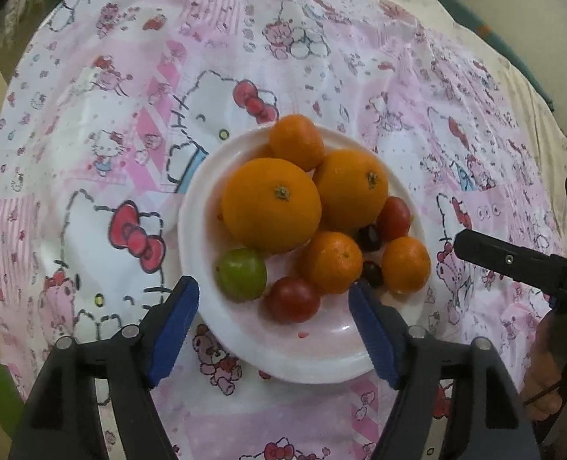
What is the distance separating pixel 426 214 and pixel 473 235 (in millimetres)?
115

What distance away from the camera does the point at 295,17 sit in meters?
0.246

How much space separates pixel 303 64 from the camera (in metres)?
0.237

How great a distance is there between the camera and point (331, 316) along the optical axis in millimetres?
176

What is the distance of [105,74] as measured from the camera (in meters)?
0.147

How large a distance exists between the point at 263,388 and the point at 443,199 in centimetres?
24.9

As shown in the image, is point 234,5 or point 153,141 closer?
point 153,141

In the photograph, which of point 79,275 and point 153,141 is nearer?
point 79,275

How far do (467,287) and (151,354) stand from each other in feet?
0.945

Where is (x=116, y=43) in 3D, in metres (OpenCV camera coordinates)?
(-0.168, -0.188, 0.158)

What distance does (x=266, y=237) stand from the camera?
144mm

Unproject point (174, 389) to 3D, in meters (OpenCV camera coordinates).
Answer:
(-0.065, 0.099, 0.121)

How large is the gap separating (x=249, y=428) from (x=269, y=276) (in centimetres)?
11.2

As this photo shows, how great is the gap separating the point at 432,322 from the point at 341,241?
0.423ft

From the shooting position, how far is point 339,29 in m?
0.304

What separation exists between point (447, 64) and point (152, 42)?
58.4 cm

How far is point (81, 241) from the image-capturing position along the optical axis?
0.115 m

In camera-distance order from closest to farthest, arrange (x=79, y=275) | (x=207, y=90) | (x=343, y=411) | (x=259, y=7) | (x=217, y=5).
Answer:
1. (x=79, y=275)
2. (x=343, y=411)
3. (x=207, y=90)
4. (x=217, y=5)
5. (x=259, y=7)

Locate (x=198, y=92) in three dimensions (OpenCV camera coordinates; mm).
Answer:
(-75, -122, 190)

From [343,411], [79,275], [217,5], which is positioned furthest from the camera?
[217,5]

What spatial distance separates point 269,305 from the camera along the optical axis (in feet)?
0.506

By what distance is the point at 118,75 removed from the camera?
6.07 inches

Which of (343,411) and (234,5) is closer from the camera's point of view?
(343,411)
